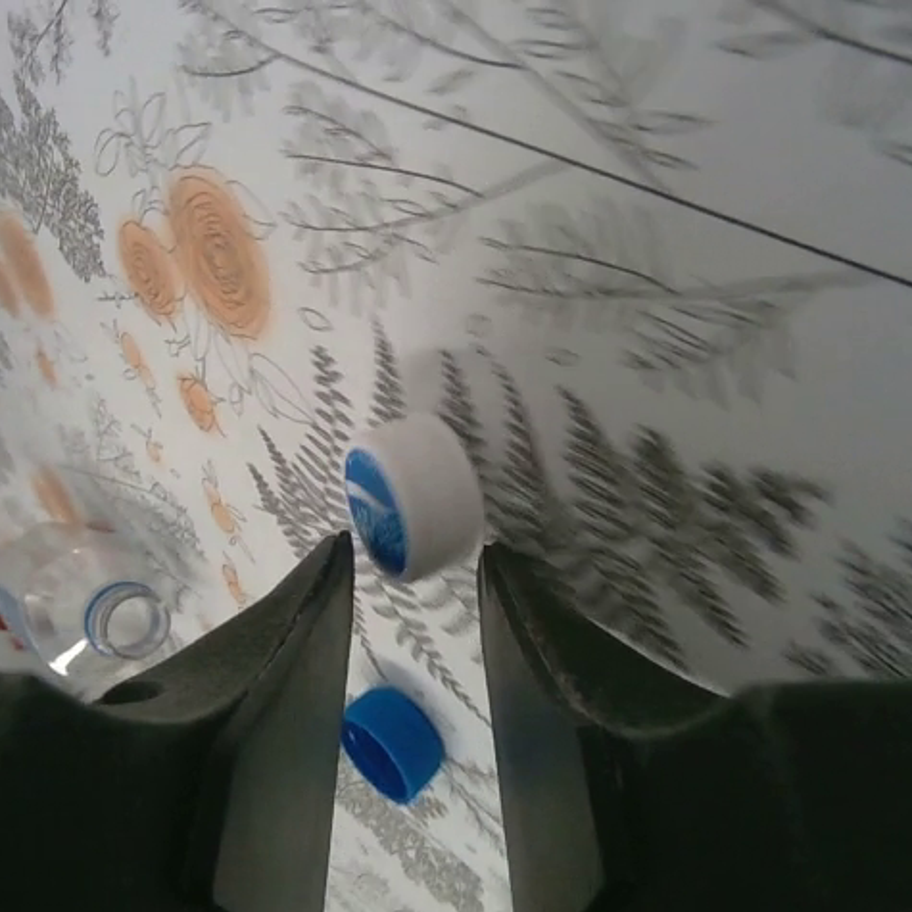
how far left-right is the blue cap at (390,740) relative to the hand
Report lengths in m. left 0.007
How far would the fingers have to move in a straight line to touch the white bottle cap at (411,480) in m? 0.021
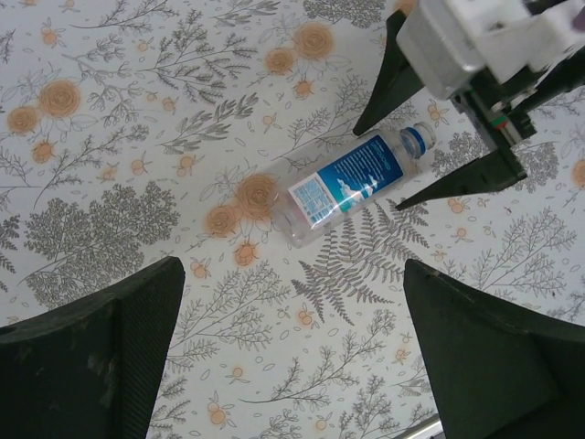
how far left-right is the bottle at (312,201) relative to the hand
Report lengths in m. right 0.016
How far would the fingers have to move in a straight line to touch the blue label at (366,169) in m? 0.171
